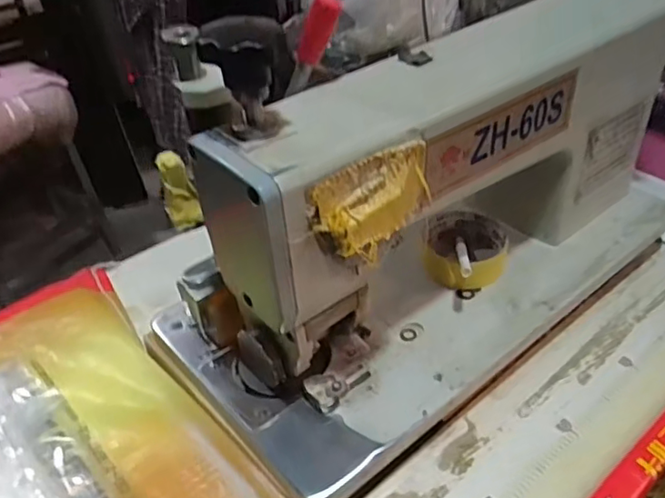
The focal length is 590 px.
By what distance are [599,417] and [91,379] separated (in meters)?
0.43

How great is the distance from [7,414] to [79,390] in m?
0.05

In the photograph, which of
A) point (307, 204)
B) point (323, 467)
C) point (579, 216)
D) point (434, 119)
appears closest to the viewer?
point (307, 204)

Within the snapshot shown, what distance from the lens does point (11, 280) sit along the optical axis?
1.90 meters

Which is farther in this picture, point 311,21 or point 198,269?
point 198,269

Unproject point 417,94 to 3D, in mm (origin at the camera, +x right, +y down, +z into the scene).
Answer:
(57, -102, 399)

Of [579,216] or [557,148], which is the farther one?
[579,216]

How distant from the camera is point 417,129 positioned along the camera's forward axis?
14.55 inches

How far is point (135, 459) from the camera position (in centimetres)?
44.0

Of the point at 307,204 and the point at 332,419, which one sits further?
the point at 332,419

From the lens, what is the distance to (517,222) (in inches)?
23.48

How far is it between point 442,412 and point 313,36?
27.9cm

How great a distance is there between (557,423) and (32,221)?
179.6 cm

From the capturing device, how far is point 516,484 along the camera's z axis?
437 millimetres

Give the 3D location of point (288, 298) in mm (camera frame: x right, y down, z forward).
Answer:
(-27, 31, 368)

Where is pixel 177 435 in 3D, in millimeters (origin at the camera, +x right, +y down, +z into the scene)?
(-119, 144, 455)

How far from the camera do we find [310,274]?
0.37 metres

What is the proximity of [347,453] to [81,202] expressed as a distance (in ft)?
5.59

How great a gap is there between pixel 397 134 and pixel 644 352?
0.35m

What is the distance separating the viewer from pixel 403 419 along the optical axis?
1.421 ft

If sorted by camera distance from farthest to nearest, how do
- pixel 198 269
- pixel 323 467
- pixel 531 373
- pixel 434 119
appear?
pixel 531 373
pixel 198 269
pixel 323 467
pixel 434 119

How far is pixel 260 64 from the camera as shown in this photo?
32.9cm

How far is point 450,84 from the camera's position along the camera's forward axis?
403 mm
